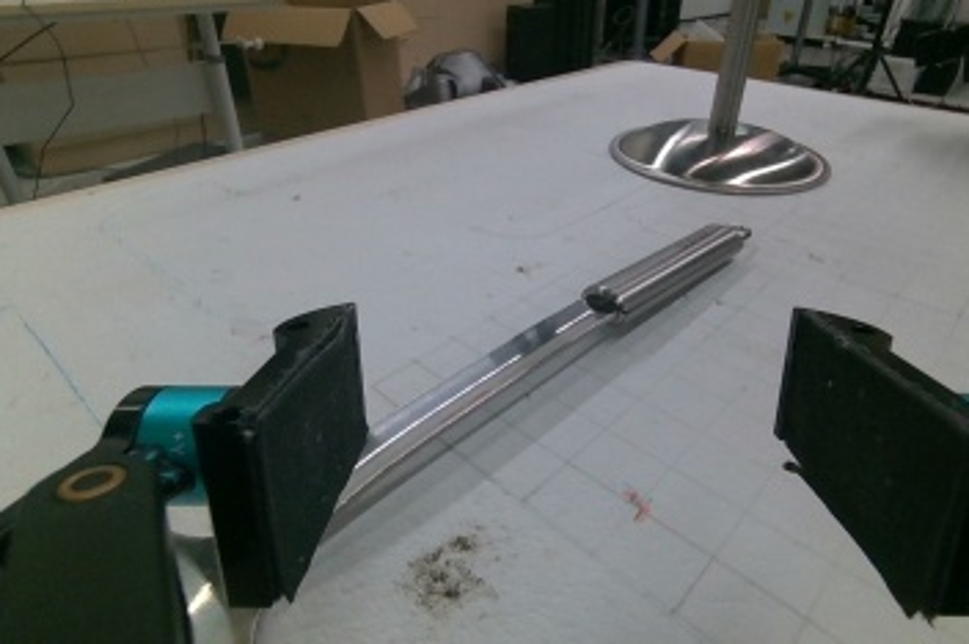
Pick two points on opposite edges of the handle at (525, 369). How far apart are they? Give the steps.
Actual size: about 1.9 cm
Edge pixels: (507, 343), (536, 386)
Size in pixels = sqrt((536 - 507)^2 + (386 - 343)^2) = 52 px
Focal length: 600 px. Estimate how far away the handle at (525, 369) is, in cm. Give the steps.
Depth = focal length * actual size / size in pixels = 600 * 1.9 / 52 = 21.9 cm
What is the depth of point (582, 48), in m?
3.064
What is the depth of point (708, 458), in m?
0.181
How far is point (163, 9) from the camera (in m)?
1.224
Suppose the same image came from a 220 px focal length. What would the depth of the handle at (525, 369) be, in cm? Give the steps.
Depth = focal length * actual size / size in pixels = 220 * 1.9 / 52 = 8.0 cm
